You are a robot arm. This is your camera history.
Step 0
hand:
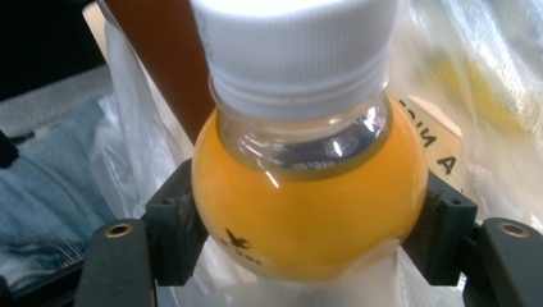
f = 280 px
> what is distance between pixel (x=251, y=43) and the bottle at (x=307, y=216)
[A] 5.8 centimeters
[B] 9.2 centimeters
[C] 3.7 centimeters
[C]
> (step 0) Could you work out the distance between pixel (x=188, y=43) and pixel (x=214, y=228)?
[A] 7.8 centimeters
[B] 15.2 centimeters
[A]
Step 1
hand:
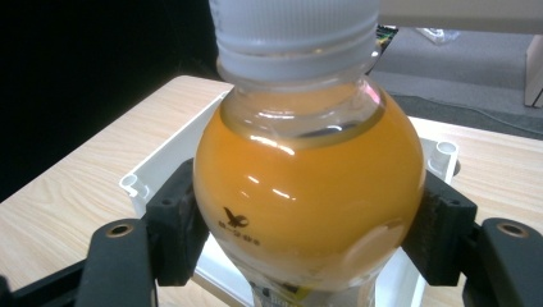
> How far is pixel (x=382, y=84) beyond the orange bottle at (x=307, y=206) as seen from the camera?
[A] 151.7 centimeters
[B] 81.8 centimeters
[A]
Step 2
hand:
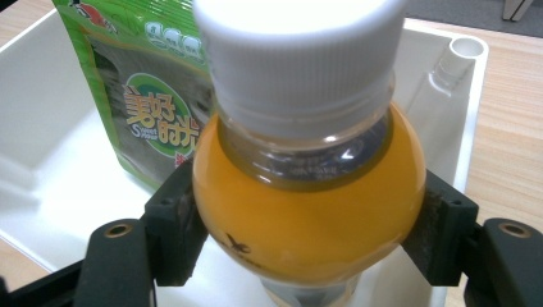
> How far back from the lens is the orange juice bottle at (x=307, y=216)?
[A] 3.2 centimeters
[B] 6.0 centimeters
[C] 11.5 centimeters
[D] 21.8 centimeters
[B]
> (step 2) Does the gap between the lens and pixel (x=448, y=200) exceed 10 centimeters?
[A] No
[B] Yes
[A]
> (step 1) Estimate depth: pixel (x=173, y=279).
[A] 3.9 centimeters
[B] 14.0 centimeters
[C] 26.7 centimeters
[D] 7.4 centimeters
[D]
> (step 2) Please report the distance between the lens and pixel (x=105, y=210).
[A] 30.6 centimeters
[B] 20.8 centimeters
[B]
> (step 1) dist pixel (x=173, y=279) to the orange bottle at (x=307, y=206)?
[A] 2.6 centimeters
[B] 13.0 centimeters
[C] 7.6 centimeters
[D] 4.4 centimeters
[D]
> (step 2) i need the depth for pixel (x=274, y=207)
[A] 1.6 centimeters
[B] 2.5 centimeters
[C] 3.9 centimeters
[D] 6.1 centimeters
[D]
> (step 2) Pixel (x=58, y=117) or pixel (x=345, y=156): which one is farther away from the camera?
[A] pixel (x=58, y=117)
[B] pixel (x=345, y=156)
[A]
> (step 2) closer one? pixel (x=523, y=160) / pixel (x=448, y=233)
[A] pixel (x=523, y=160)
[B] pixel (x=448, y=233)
[B]
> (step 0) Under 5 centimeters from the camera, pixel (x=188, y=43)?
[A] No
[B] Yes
[A]
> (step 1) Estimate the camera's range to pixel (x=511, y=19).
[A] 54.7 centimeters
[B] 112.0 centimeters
[B]
